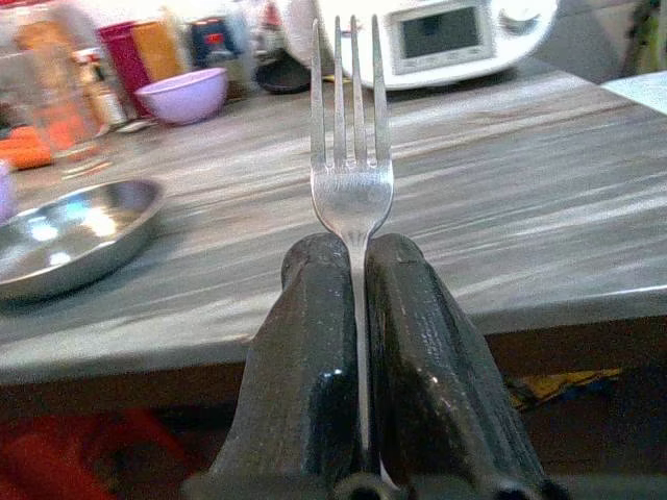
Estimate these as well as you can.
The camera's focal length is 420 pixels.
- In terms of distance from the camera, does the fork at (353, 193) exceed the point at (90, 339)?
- No
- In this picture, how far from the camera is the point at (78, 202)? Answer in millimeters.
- That's 358 millimeters.
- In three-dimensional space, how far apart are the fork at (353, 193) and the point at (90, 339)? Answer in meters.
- The distance is about 0.199 meters.
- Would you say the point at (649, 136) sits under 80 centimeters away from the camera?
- Yes
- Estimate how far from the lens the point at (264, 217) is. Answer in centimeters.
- It's 32.8 centimeters away.
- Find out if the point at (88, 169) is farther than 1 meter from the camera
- No
